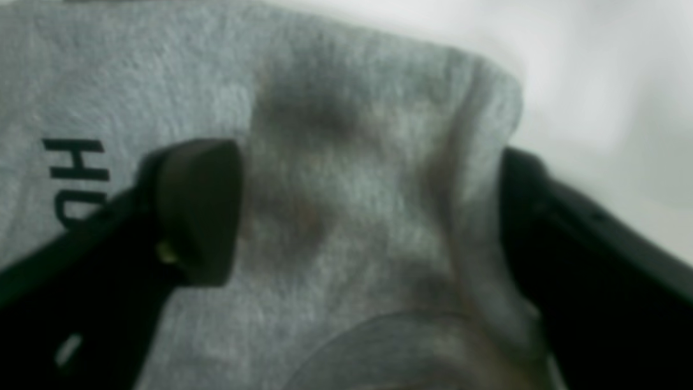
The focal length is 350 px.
**Question:** From where this photo was taken, how far away is pixel (367, 193), in millimetres?
**Answer:** About 103 mm

**Question:** what's the real distance pixel (189, 122) to pixel (422, 17)
Answer in millimetres.
**Answer:** About 91 mm

**Question:** For the log: distance between pixel (388, 55) and pixel (534, 56), in millimetres?
**Answer:** About 50 mm

**Question:** Give me the range from the camera to pixel (584, 142). Answer in millimetres.
**Answer:** About 111 mm

